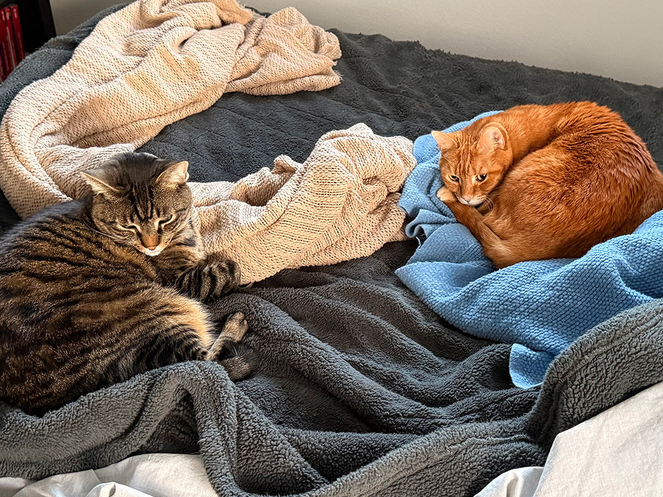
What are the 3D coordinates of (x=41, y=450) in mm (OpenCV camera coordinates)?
(-516, 360, 1103)

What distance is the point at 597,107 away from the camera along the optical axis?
5.77 feet

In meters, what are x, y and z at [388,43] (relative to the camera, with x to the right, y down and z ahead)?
(0.23, -0.82, 2.51)

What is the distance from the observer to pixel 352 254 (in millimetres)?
1653

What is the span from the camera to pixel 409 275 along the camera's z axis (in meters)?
1.58

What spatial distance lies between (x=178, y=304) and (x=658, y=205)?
1182mm

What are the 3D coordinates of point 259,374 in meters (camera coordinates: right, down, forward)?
(-0.16, 0.28, 1.37)

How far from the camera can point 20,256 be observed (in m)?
1.31

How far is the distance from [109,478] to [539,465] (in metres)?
0.75

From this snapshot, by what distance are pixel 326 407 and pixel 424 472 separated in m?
0.29

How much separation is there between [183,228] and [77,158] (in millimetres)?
441

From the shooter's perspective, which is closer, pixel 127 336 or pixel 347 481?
pixel 347 481

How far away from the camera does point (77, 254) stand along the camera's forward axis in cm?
139

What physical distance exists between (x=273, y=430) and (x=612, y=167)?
1035mm

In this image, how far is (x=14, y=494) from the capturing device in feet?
3.62

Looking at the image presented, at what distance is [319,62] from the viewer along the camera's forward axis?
89.3 inches

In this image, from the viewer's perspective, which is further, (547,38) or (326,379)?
(547,38)

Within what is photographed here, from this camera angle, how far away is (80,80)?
76.9 inches

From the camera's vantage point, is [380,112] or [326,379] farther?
[380,112]

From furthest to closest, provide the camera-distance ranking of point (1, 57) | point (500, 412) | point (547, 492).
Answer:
point (1, 57) → point (500, 412) → point (547, 492)

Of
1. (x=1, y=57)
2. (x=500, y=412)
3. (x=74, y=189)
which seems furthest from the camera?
(x=1, y=57)

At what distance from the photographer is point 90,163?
5.52ft

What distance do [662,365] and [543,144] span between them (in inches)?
35.2
